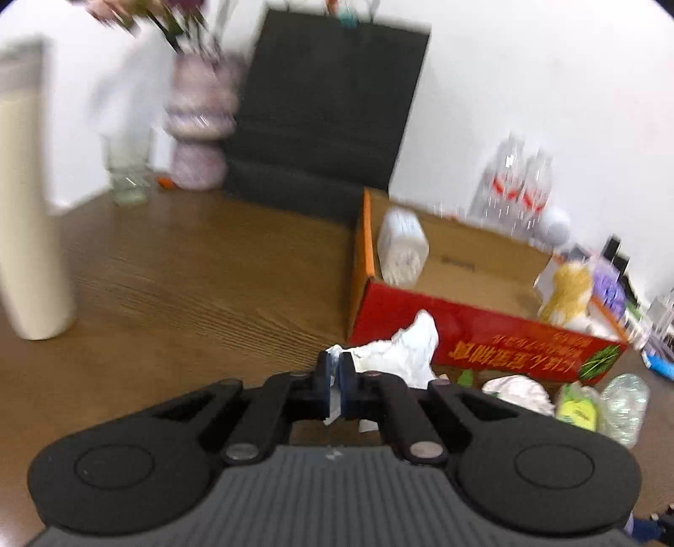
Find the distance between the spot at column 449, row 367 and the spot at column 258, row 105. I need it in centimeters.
43.2 cm
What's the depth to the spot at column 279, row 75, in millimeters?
385 mm
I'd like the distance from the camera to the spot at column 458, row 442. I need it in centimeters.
6.6 cm
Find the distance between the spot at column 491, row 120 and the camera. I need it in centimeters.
47.1 cm
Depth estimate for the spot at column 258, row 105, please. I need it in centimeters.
41.0 cm
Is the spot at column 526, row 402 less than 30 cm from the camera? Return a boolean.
true
